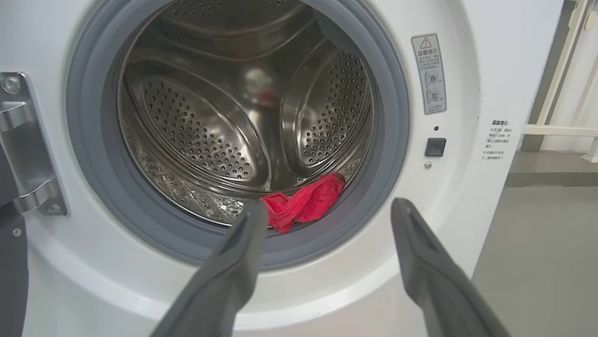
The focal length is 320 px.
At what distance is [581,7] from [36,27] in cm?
157.1

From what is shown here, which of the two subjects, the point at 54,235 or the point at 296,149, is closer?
the point at 54,235

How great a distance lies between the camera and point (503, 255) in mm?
846

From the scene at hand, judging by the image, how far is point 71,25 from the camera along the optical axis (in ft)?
0.849

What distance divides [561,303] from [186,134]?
913 mm

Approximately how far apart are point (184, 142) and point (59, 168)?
331mm

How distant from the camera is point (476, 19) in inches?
10.58

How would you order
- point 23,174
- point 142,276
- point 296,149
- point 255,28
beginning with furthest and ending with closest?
point 296,149 → point 255,28 → point 142,276 → point 23,174

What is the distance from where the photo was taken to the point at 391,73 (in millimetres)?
301

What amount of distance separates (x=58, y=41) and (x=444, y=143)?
0.369m

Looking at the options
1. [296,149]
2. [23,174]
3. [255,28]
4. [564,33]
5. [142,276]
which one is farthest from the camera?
[564,33]

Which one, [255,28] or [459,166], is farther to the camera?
[255,28]

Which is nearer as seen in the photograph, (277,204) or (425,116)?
(425,116)

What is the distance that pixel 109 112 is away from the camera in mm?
310

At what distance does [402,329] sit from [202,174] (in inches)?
17.49

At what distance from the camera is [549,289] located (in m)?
0.732

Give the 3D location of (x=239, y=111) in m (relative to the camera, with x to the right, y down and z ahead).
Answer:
(-0.118, -0.114, 0.656)

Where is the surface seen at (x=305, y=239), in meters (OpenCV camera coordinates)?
(0.009, 0.086, 0.396)

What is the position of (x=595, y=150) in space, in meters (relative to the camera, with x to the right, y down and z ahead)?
(1.338, -0.079, 1.307)

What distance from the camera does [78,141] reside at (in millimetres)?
300

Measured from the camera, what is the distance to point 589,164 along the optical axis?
4.156ft

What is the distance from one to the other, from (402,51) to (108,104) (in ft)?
0.911

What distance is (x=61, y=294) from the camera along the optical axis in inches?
13.93
